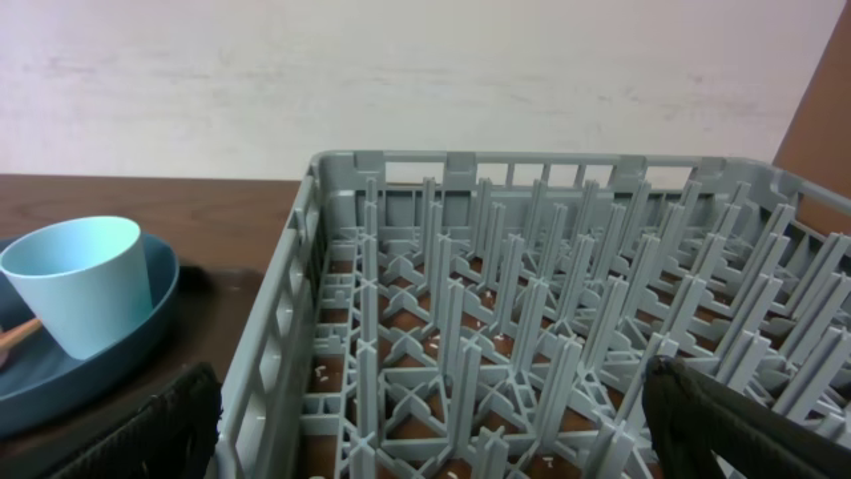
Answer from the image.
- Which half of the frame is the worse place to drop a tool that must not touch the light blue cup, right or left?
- Left
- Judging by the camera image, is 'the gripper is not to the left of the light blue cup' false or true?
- True
